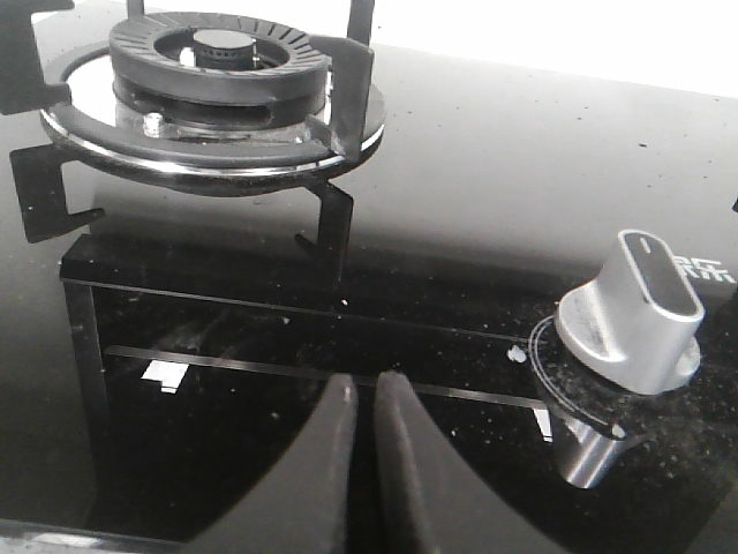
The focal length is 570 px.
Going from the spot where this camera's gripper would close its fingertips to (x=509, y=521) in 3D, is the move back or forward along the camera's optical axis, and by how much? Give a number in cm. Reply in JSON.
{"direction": "back", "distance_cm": 4.8}

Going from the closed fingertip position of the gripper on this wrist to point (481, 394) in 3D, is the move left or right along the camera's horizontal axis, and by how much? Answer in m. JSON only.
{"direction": "right", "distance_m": 0.034}

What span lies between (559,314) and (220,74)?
0.184 meters

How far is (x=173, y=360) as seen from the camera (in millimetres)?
167

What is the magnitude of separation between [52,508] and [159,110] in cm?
19.5

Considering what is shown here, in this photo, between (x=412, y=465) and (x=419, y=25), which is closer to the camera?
(x=412, y=465)

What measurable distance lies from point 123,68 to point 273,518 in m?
0.261

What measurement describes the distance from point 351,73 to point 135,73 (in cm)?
10.8

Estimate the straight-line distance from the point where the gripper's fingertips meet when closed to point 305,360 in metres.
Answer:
0.061

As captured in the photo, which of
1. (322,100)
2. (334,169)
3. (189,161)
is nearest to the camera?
(189,161)

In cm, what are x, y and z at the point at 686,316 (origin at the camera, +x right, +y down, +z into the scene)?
(8.3, 1.7, 15.0)

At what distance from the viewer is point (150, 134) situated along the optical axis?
26.2 cm

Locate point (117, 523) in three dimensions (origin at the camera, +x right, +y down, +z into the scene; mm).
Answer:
(-56, 59, 126)

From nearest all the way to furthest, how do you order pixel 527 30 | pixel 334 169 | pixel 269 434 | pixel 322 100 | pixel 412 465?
pixel 412 465 → pixel 269 434 → pixel 334 169 → pixel 322 100 → pixel 527 30

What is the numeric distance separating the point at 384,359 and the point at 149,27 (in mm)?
238

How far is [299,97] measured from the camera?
28.8cm

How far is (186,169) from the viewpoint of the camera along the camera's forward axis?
0.249 metres

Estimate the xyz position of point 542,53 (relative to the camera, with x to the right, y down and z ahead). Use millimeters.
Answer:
(166, -193, 552)

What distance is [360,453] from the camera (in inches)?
5.88

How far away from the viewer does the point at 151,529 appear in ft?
0.415

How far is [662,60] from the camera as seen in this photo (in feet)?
1.843

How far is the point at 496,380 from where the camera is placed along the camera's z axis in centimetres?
17.6

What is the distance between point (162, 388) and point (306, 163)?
135 mm

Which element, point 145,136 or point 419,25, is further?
point 419,25

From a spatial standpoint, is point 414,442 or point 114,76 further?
point 114,76

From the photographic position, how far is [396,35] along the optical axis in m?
0.543

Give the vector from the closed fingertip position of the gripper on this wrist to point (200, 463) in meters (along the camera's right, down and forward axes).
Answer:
(-0.042, 0.019, 0.025)
